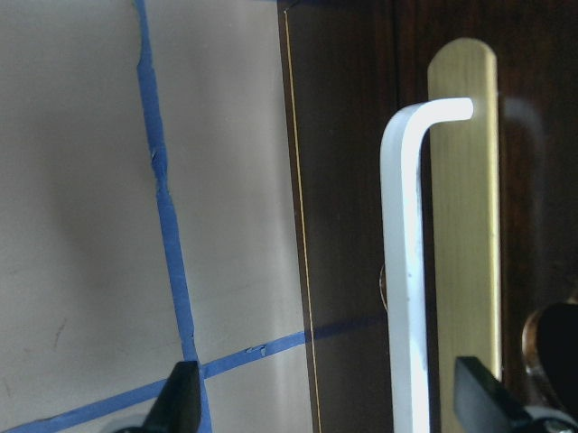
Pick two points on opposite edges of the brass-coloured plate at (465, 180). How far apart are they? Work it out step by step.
Physical size: about 2.5 cm
Edge pixels: (434, 236), (500, 234)
Size in pixels = sqrt((500 - 434)^2 + (236 - 234)^2) = 66 px
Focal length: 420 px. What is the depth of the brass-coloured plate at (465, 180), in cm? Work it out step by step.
Distance = focal length * physical size / size in pixels = 420 * 2.5 / 66 = 15.9 cm
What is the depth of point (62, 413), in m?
0.242
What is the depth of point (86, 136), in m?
0.233
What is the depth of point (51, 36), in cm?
22.1
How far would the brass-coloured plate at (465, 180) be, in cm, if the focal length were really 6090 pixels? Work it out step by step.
Distance = focal length * physical size / size in pixels = 6090 * 2.5 / 66 = 230.7 cm
